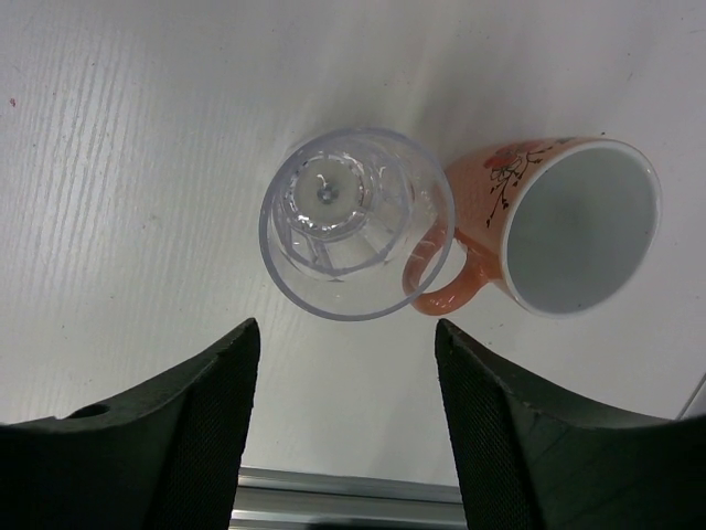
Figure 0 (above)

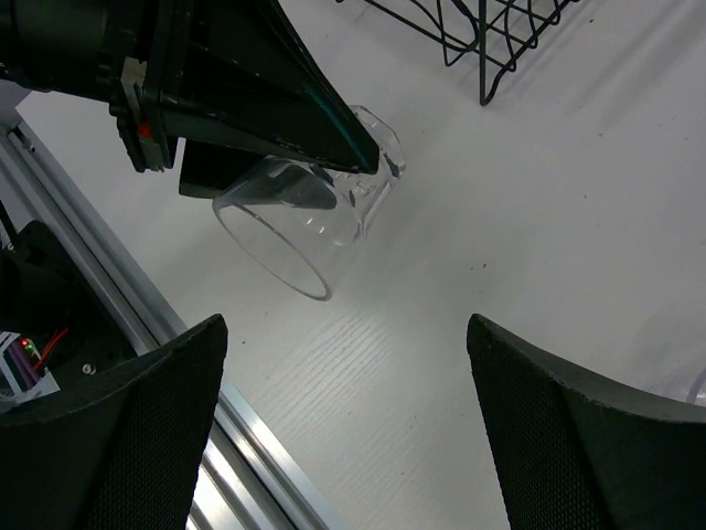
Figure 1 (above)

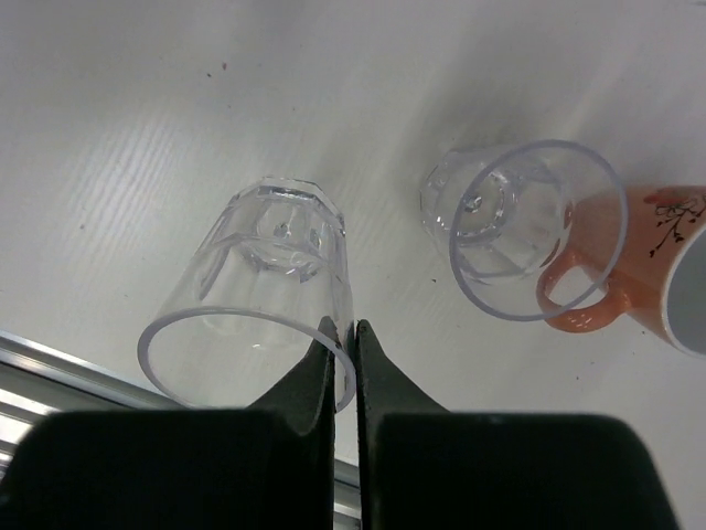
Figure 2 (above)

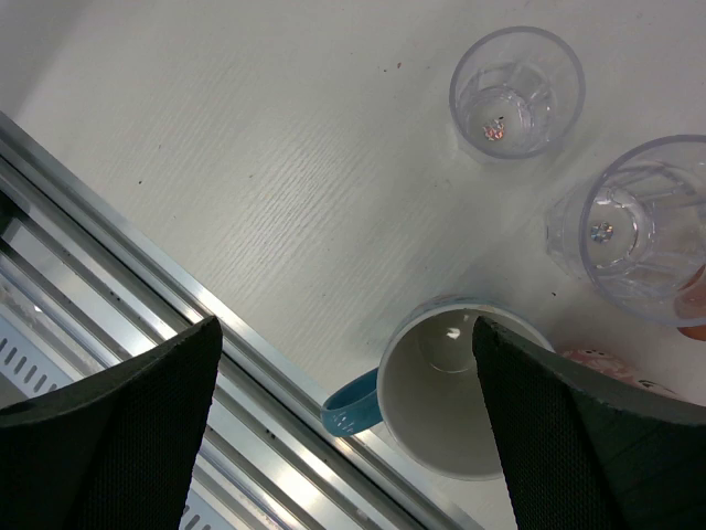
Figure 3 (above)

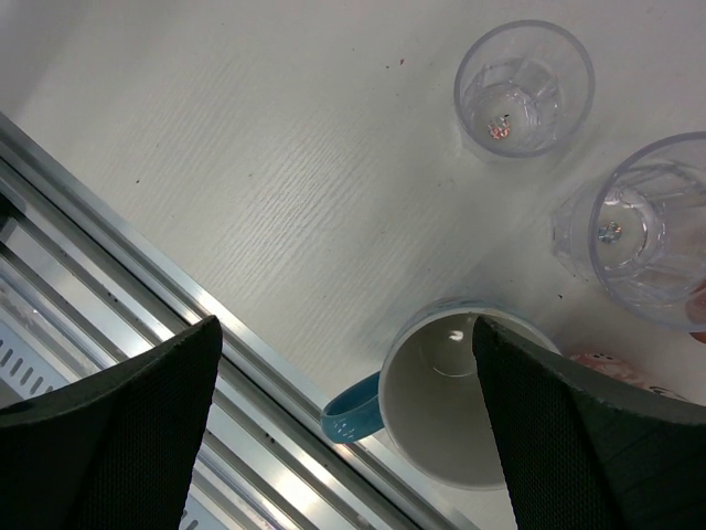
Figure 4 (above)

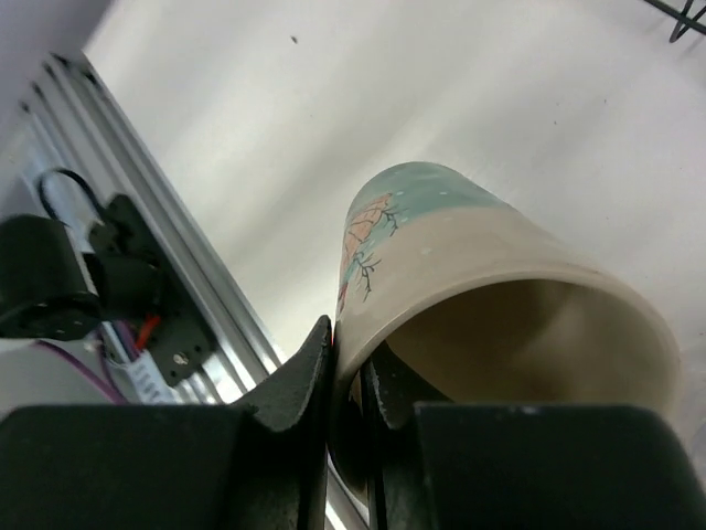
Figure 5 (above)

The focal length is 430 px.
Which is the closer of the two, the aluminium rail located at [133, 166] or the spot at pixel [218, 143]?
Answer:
spot at pixel [218, 143]
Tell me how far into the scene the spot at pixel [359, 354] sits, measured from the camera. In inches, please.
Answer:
3.9
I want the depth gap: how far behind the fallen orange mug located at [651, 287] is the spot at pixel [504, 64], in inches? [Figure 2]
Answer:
2.0
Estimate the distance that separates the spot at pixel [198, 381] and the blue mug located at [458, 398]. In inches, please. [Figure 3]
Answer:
7.1
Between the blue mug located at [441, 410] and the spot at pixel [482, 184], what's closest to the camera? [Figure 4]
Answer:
blue mug located at [441, 410]
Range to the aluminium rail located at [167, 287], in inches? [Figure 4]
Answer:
12.7
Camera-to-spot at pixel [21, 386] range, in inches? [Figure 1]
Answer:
15.9
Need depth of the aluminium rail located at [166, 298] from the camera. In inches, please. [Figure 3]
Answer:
13.0
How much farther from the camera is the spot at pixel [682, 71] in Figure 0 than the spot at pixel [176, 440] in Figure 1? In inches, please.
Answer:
6.9
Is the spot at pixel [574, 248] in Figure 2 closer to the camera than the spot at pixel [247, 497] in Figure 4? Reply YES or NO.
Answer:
YES
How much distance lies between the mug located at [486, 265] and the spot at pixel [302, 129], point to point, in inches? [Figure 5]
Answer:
11.5
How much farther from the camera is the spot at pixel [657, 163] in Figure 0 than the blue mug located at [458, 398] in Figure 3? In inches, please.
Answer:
1.7
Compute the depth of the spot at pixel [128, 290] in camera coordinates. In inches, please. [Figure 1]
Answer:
15.9
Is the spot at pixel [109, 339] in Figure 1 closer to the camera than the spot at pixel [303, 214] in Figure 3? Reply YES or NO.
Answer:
NO
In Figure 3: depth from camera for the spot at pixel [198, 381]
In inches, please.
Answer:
4.9
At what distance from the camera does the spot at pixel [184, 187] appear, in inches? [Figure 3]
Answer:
12.3
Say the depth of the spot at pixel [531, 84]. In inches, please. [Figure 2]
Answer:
10.0
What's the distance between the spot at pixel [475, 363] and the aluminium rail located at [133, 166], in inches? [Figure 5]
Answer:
16.7
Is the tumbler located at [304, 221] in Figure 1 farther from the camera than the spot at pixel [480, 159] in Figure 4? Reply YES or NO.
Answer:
NO
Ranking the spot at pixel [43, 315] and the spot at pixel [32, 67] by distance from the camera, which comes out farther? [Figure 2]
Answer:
spot at pixel [43, 315]
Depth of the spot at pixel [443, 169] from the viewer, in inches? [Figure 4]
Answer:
10.9
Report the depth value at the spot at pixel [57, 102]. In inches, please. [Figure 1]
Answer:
20.0
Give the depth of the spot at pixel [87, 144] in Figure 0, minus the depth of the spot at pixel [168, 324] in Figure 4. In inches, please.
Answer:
-3.7
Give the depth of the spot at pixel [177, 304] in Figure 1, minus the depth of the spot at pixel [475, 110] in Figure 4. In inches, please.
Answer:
4.5
